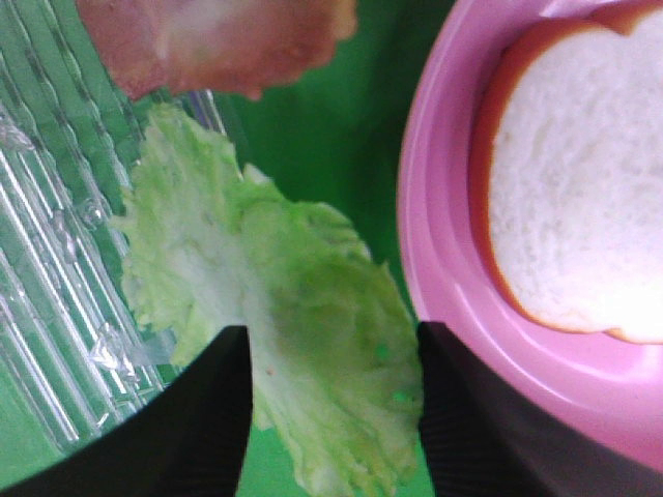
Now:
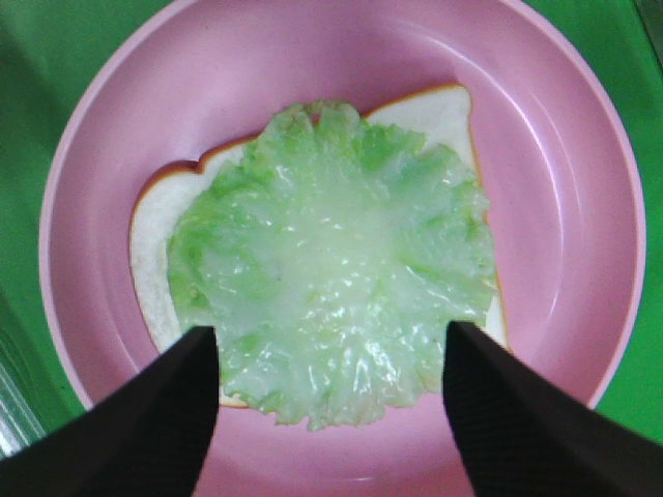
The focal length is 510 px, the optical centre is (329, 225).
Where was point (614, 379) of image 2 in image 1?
out of view
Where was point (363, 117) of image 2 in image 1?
out of view
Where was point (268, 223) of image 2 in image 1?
out of view
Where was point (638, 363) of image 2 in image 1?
out of view
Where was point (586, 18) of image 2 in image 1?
out of view
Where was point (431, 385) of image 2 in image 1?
out of view
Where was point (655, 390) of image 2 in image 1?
out of view
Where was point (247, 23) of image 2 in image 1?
out of view
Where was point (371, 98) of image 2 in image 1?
out of view
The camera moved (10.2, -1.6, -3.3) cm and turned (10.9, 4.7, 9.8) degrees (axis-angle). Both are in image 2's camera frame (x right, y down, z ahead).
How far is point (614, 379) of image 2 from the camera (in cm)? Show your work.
Match in image 1: out of view, so can't triangulate
Depth ≈ 22.5 cm
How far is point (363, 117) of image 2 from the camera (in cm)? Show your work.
Match in image 1: out of view, so can't triangulate
Depth ≈ 18.0 cm
